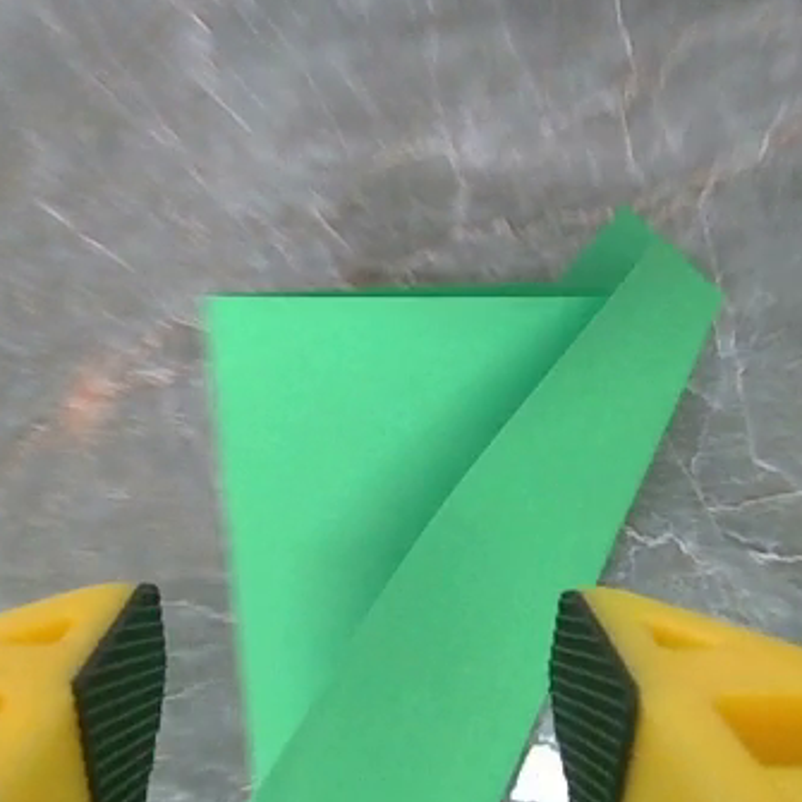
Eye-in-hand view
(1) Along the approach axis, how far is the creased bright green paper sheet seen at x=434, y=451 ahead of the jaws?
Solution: Close to 5 cm.
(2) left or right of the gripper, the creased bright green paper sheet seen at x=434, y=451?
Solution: I'd say right.
